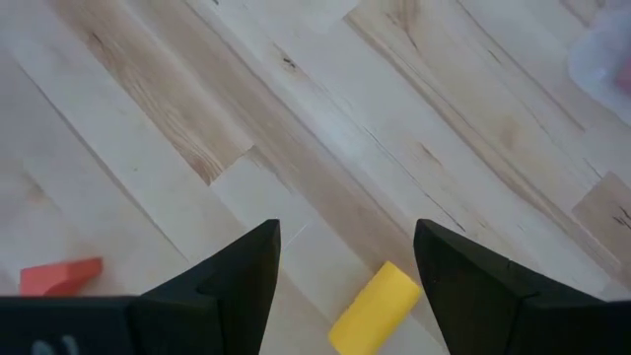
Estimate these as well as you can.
Side offset from my fingertips to the yellow block at pixel (380, 309)? right: 2.5 centimetres
Is the red bar block at pixel (57, 279) located at the right of the gripper, in this picture? Return a boolean. false
Determine if the end effector, advanced 3 centimetres along its pointing direction, would still be short of the yellow block at pixel (380, 309). Return a boolean. true
If the end effector travels 2.7 centimetres straight along where it's pointed, does it stop short of the red bar block at pixel (57, 279)? Return a boolean. true
How much higher or lower than the tool line is the red bar block at pixel (57, 279), as seen by the wrist camera? down: 6.6 centimetres
